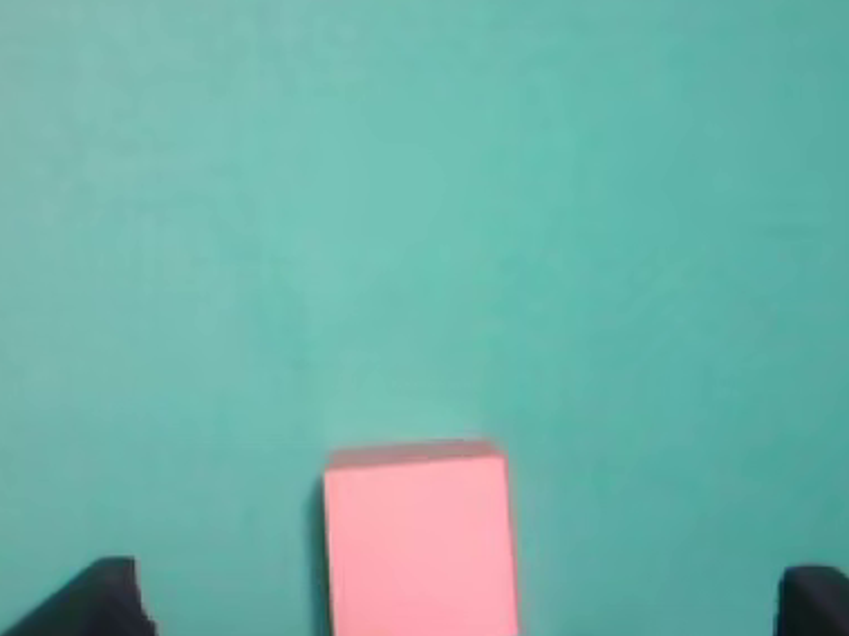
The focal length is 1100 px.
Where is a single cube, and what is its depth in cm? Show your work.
Pixel: (422, 554)
Edges: (322, 559), (517, 545)
Span in pixels = √((517 - 322)² + (559 - 545)²) = 196 px
Real span ≈ 3.1 cm
Distance = focal length × real span / span in pixels = 1100 × 3.1 / 196 = 17.4 cm
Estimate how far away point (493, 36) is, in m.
0.20
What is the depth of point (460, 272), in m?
0.20
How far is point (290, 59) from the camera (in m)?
0.20
